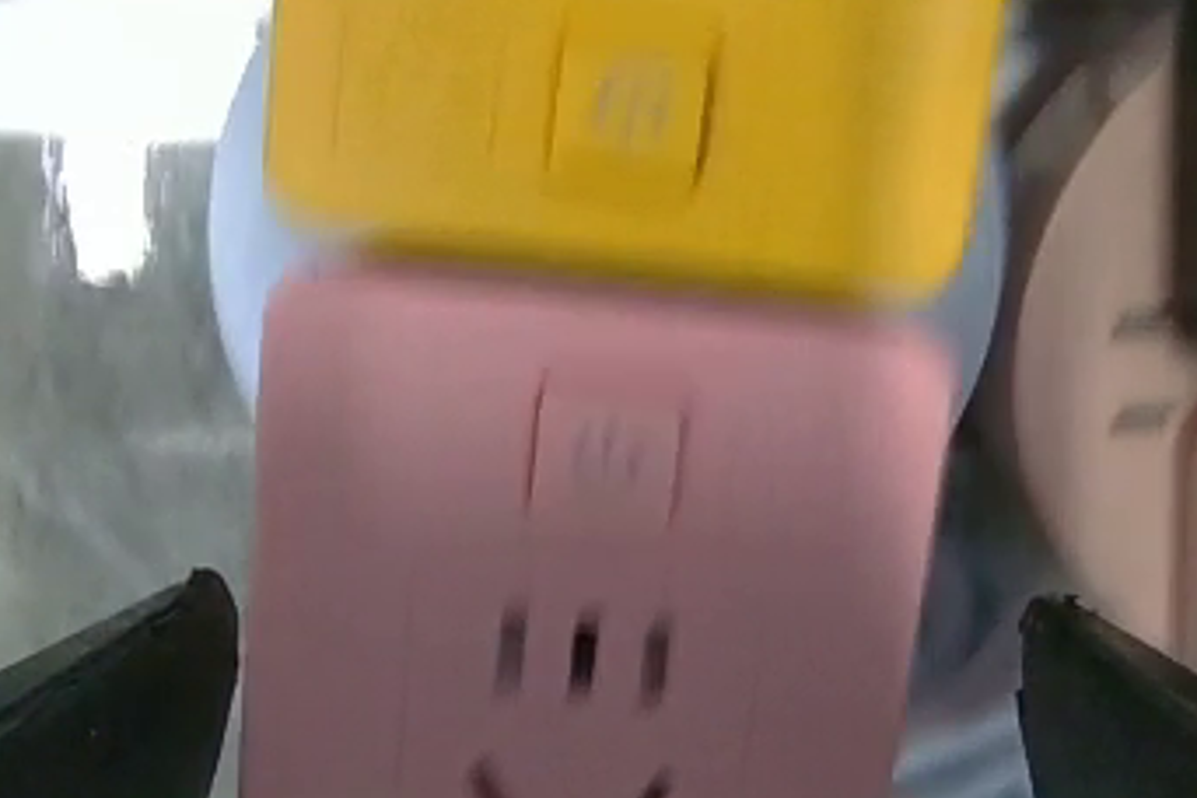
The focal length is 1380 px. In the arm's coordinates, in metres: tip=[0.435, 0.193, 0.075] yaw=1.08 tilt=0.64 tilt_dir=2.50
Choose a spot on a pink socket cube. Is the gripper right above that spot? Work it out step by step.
Pink socket cube: pixel (593, 540)
Where the gripper would land: (623, 623)
Gap right in the image ≈ -0.005 m
Gap up in the image ≈ 0.019 m
Image right, in the arm's axes = (cos(yaw), sin(yaw)) = (cos(1.08), sin(1.08)) = (0.471, 0.882)
Image up, in the arm's axes = (-sin(yaw), cos(yaw)) = (-0.882, 0.471)
Move = gap right × image right + gap up × image up = -0.005 × (0.471, 0.882) + 0.019 × (-0.882, 0.471) = (-0.019, 0.005) m
Goal = tip + move = (0.435, 0.193) + (-0.019, 0.005) = (0.416, 0.198) m
Distance to move = √((-0.019)² + 0.005²) = 0.01965 m
Lined up (within 0.02 m)? 0.01965 < 0.02, so yes
